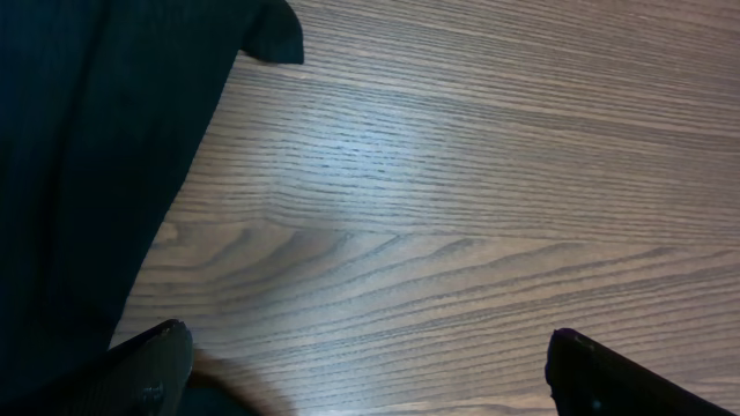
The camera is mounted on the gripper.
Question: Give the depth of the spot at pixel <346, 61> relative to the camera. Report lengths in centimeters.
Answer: About 22.6 cm.

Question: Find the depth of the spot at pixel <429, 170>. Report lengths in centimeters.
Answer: Around 24.7 cm.

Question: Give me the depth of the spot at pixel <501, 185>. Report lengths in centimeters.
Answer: Close to 26.3 cm.

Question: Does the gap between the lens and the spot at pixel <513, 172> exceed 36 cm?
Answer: Nope

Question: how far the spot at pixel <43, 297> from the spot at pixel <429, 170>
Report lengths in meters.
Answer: I'd say 0.220 m.

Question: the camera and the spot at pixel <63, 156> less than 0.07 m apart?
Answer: Nope

